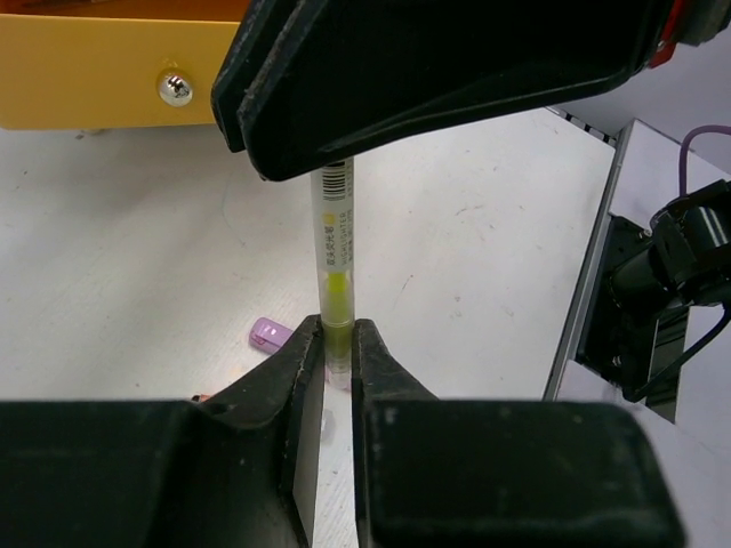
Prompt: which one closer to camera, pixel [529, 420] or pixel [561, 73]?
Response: Looks like pixel [529, 420].

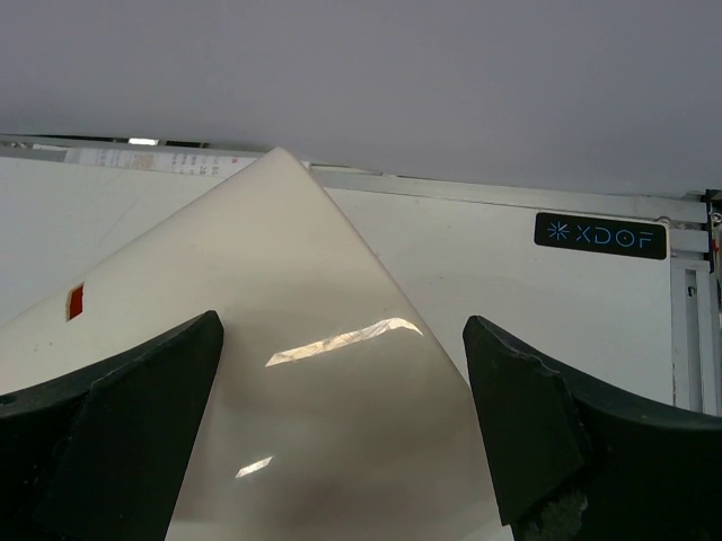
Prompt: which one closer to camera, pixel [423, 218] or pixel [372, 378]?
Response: Looks like pixel [372, 378].

